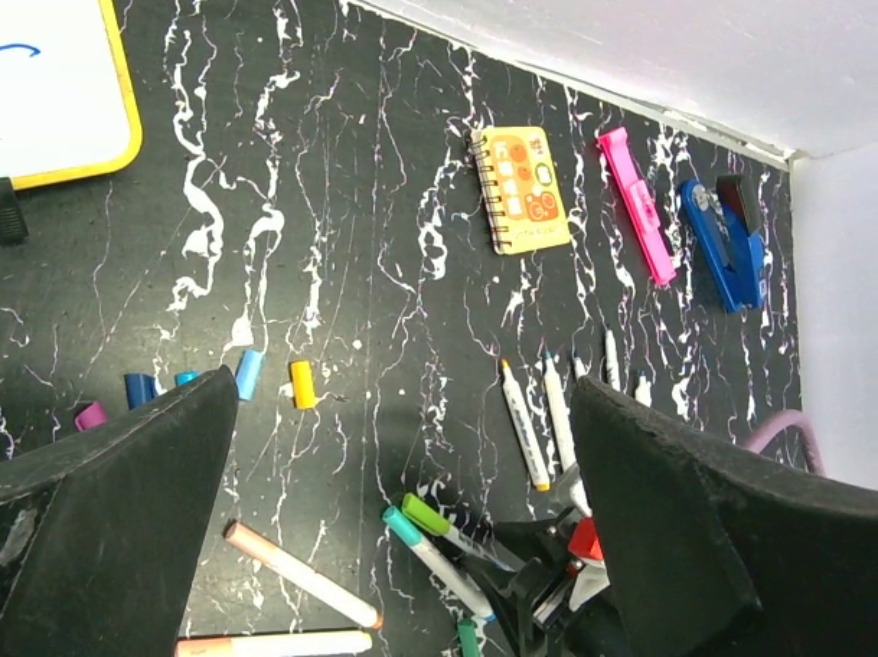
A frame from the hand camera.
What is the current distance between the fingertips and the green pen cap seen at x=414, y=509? 10.7 in.
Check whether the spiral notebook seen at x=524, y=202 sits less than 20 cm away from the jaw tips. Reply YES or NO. NO.
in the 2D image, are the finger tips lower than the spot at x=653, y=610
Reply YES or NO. NO.
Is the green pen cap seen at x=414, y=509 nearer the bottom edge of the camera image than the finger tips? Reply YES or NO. YES.
